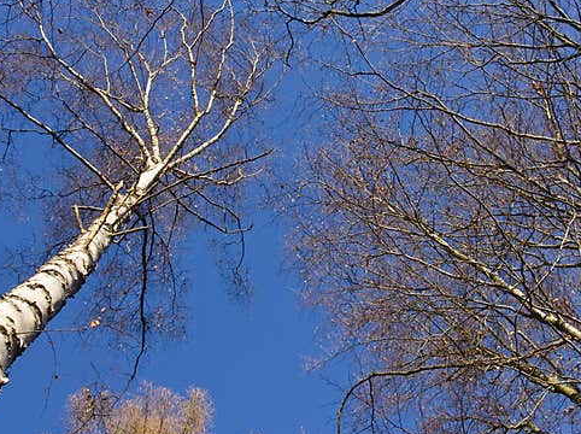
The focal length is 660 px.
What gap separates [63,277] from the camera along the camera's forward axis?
12.2 ft

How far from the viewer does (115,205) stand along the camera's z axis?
482cm

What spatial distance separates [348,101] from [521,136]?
4.05ft

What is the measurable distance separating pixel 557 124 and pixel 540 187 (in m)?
0.55

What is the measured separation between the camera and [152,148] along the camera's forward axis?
6146 millimetres

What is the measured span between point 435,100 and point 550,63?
0.71m

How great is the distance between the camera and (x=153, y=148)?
5.90 m

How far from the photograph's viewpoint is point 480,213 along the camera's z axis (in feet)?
12.5

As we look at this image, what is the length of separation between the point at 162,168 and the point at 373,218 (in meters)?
1.77

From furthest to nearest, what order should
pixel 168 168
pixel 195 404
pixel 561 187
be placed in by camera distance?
pixel 195 404 > pixel 168 168 > pixel 561 187

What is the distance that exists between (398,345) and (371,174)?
1171 millimetres

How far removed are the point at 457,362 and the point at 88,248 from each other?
7.62 feet

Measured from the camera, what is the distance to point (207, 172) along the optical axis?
17.7ft

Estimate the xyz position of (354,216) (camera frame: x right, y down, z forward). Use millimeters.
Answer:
(464, -3, 4627)

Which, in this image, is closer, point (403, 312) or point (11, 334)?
point (11, 334)

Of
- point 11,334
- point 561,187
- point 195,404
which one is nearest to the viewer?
point 11,334

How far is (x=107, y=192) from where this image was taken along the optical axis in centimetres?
646

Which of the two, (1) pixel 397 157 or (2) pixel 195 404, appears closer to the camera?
(1) pixel 397 157

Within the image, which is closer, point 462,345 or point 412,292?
point 462,345

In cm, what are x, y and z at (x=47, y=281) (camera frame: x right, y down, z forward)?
(-125, 34, 357)

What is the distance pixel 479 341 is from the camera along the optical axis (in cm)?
342

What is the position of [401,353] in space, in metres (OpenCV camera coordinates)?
(0.75, 0.92, 4.32)

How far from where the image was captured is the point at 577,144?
120 inches
